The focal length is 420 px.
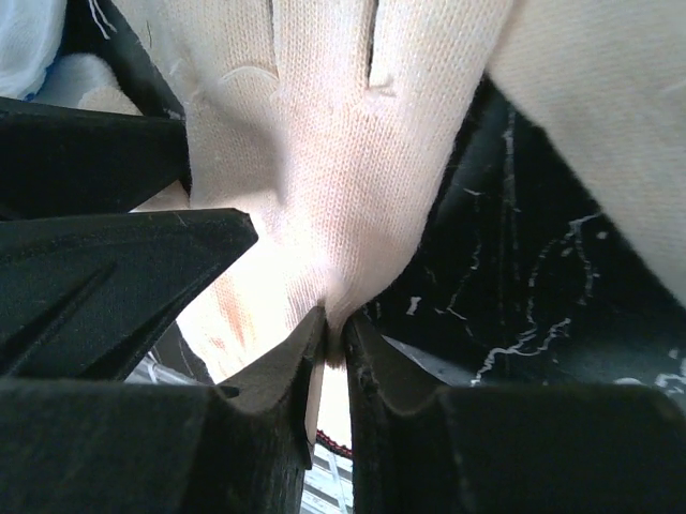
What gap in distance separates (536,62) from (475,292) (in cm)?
6.1

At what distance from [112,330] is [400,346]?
90 mm

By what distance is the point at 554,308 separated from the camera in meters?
0.11

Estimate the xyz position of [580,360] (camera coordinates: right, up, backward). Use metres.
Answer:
(0.065, -0.027, -0.114)

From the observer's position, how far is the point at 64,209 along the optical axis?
0.14 m

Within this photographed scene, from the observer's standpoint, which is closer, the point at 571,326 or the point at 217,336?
the point at 571,326

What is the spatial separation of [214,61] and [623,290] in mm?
124

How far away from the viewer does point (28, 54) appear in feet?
0.53

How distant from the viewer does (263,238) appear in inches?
5.45

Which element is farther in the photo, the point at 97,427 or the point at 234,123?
the point at 234,123

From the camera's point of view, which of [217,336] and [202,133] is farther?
[217,336]

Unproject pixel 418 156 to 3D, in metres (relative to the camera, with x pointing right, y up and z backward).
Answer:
(0.019, 0.027, -0.107)

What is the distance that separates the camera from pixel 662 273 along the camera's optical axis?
0.307ft

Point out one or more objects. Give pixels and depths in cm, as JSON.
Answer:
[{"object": "glove", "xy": [343, 161], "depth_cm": 11.3}]

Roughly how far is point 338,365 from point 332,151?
76 mm

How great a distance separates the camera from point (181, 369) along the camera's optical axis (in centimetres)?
24.8

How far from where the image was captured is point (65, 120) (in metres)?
0.12

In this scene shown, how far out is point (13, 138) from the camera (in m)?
0.12
